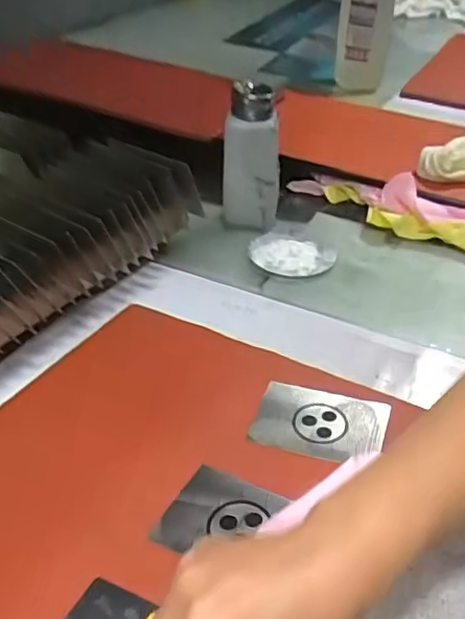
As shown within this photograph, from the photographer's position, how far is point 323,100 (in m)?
0.900

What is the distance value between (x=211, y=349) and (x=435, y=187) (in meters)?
0.353

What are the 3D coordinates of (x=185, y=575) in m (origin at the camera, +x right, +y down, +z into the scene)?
(-0.020, 0.111, 0.241)

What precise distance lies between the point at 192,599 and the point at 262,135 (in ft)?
1.534

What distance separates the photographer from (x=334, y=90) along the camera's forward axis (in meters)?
0.929

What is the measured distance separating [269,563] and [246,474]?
123 millimetres

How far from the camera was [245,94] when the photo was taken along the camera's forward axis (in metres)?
0.594

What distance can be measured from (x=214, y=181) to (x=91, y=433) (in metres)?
0.395

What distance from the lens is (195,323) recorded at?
50.3 centimetres

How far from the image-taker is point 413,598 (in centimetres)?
30.1

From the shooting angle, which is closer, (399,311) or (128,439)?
(128,439)

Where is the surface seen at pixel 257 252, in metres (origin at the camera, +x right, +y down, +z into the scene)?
(0.026, -0.053, 0.611)

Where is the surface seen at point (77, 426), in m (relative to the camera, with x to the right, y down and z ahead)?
(-0.102, 0.079, 0.406)

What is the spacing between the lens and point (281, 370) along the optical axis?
0.450m

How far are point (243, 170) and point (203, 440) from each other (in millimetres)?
313

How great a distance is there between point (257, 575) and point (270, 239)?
0.437 metres

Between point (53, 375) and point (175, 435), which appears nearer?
point (175, 435)

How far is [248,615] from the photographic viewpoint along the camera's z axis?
22.4cm

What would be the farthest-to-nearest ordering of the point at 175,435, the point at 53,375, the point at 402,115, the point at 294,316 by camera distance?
the point at 402,115, the point at 294,316, the point at 53,375, the point at 175,435

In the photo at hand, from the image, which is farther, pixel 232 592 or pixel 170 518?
pixel 170 518

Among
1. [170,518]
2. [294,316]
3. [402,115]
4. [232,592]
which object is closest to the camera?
[232,592]

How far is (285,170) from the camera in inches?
28.55

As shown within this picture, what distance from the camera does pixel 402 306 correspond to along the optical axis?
21.50 inches
